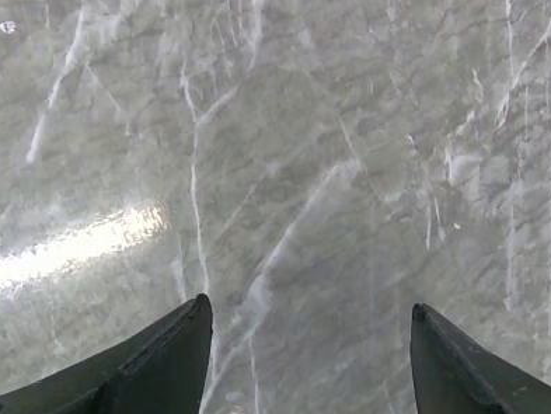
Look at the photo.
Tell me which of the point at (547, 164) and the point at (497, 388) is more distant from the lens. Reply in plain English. The point at (547, 164) is further away.
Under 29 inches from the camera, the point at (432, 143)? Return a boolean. True
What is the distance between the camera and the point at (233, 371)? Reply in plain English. I'd say 11.3 inches.
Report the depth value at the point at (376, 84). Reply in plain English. The depth is 12.3 inches.
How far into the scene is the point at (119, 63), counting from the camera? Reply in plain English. That's 11.6 inches.
